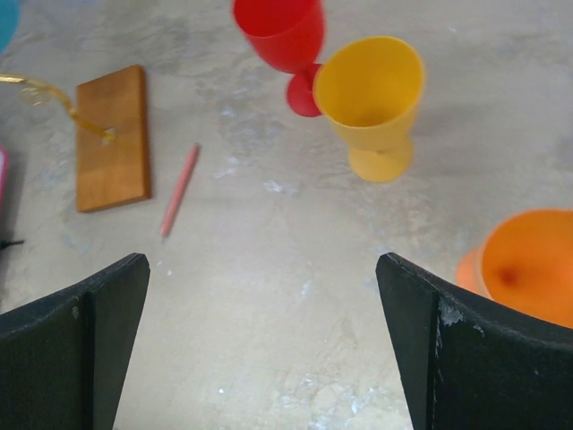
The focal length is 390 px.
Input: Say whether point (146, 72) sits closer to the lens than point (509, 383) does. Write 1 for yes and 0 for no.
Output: 0
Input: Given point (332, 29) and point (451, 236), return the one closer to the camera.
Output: Point (451, 236)
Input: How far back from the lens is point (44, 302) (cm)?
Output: Approx. 9.3 centimetres
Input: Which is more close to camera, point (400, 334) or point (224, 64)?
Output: Point (400, 334)
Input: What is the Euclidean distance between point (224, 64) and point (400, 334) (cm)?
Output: Approx. 51.7 centimetres
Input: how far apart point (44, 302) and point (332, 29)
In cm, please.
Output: Approx. 52.1 centimetres
